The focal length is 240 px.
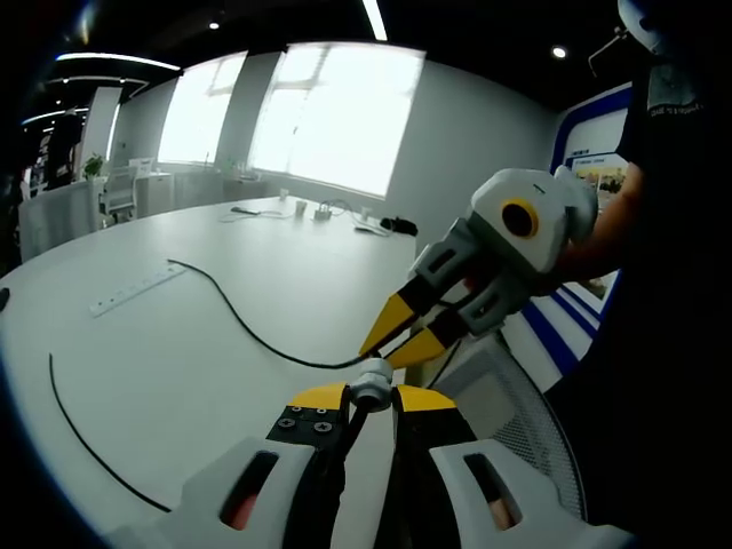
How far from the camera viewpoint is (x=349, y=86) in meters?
2.066

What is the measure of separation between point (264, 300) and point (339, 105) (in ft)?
8.359

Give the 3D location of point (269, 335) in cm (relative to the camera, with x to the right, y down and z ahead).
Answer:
(-18.4, 10.8, 40.6)

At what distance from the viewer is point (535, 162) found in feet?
5.928

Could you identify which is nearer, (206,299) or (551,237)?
(551,237)

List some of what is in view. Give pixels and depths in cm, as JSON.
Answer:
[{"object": "white gland", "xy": [371, 383], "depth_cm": 11.7}]

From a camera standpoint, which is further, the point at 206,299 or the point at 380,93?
the point at 380,93

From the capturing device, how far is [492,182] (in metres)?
0.141

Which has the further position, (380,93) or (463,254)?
(380,93)

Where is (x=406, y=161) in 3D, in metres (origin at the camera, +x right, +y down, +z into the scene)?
(0.357, -1.127, 2.179)

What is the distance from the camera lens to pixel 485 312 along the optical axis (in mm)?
162

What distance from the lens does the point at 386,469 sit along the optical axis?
0.751 feet

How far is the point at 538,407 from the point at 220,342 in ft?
1.511

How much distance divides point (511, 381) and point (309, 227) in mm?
1144

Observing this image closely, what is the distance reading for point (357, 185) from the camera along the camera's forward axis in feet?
7.982

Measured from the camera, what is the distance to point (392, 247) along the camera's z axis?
49.58 inches

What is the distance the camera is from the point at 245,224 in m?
0.977

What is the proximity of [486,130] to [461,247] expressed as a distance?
2.429m
